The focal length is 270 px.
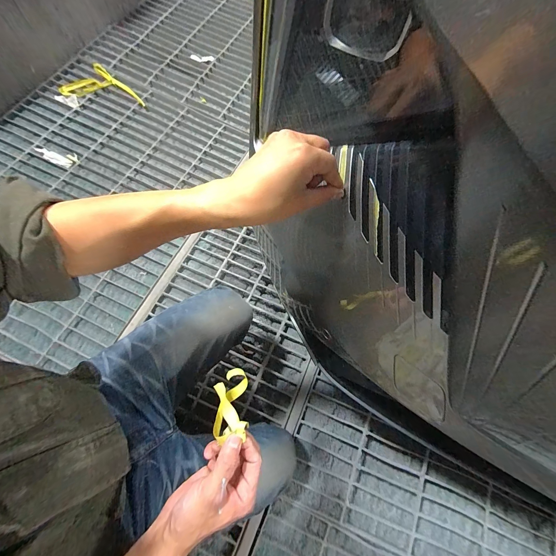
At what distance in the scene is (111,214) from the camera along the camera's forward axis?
0.26 metres

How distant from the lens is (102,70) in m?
1.21

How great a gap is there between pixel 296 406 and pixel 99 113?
4.558 ft

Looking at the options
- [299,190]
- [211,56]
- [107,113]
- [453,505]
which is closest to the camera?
[299,190]

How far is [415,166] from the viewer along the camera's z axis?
0.764 ft

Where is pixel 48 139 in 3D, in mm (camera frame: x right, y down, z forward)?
(-908, -550, 1050)

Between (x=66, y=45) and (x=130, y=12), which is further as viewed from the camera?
(x=130, y=12)

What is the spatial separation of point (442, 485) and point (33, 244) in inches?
42.55

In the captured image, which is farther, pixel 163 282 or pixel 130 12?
pixel 130 12

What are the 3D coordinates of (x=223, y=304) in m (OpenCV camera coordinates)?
(-0.117, 0.058, 0.572)

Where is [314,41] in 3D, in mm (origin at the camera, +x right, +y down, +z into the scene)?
(38, -249, 280)

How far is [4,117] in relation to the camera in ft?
3.42

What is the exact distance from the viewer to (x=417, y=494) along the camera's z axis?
0.75 m

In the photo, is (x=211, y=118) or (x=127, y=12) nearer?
(x=211, y=118)

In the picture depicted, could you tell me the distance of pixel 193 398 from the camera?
0.76m

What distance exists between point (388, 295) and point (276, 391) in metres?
0.51

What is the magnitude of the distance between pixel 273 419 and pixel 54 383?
1.941ft

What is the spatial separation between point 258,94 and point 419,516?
104.3 cm

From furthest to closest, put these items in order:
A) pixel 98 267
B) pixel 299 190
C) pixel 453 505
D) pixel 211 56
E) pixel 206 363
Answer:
1. pixel 211 56
2. pixel 453 505
3. pixel 206 363
4. pixel 98 267
5. pixel 299 190

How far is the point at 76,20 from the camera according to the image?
116.5cm

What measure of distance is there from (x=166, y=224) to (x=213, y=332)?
1.086 ft

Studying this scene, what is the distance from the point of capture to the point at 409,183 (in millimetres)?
241

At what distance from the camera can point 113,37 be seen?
1.28 metres
